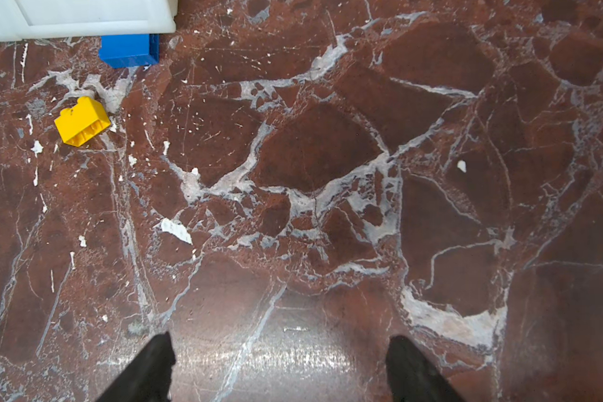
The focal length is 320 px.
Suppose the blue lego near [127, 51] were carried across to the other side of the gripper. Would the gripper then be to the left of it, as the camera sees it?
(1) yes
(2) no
1
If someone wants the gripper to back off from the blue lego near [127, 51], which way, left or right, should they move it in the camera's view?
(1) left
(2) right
2
